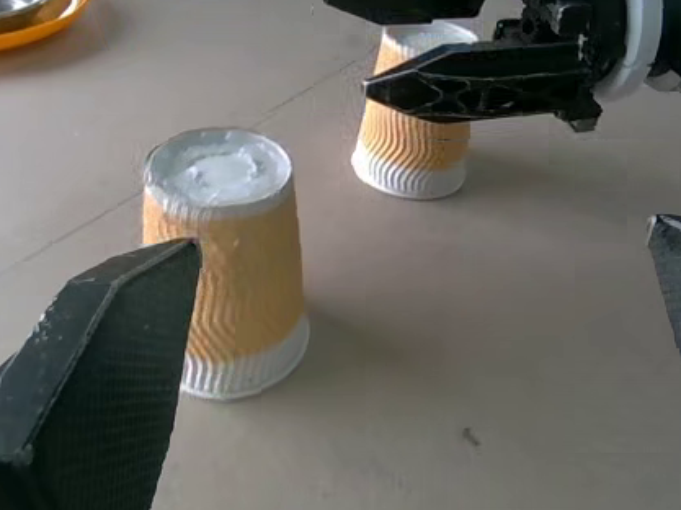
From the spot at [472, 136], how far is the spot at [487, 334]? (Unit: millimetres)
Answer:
175 millimetres
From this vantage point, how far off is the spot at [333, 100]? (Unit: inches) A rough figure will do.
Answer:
18 inches
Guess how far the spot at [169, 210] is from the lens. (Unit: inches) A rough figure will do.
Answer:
9 inches
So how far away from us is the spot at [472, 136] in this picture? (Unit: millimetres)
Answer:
422 millimetres
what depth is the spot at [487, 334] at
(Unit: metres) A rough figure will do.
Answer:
0.29 metres
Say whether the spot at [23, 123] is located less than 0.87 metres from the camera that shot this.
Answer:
yes
